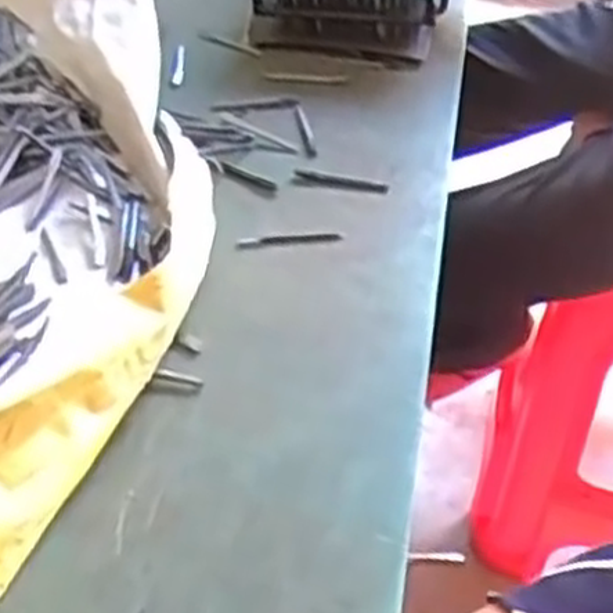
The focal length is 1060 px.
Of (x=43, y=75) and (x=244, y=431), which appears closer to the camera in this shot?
(x=244, y=431)

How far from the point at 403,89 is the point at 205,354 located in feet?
1.16

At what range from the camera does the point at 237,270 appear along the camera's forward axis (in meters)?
0.68

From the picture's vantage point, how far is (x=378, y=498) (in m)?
0.53

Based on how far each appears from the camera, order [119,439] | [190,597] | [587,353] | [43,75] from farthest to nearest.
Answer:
[587,353] > [43,75] > [119,439] > [190,597]

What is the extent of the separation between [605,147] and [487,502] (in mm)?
547

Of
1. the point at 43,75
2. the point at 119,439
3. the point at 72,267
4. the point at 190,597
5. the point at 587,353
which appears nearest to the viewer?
the point at 190,597

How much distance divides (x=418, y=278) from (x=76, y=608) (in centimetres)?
29.6

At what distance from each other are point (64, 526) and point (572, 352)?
610mm

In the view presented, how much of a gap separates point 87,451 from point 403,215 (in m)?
0.29

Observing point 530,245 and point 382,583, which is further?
point 530,245

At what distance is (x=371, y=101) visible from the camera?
33.19 inches

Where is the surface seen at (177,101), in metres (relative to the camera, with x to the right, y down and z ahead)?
(-0.100, -0.161, 0.841)

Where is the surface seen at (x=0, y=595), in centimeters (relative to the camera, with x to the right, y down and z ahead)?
(-13.5, 12.8, 49.1)

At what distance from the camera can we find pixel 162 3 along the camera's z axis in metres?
0.98

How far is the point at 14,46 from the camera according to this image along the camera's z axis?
90.4 centimetres

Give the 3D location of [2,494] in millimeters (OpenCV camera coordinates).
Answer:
(-137, 85, 502)

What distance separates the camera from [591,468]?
1.39 meters

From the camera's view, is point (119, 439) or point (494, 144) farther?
point (494, 144)

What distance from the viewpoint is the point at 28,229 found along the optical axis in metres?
0.71

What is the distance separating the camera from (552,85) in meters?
1.13

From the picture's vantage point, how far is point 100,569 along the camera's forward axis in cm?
50.3

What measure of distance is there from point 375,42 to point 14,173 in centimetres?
32.2
